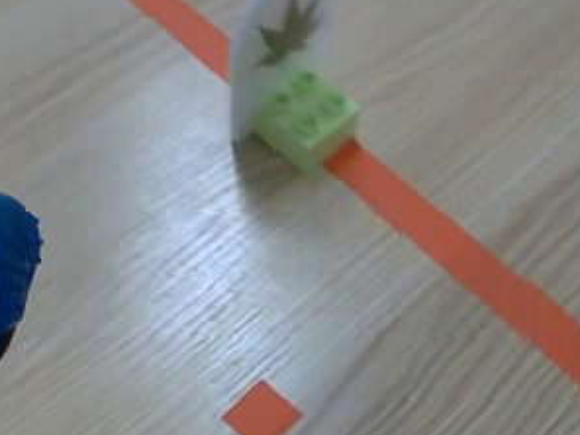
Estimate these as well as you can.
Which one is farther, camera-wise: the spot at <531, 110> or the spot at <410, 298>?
the spot at <531, 110>
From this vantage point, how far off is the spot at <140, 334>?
10.8 inches
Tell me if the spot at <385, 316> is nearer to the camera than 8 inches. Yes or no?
no
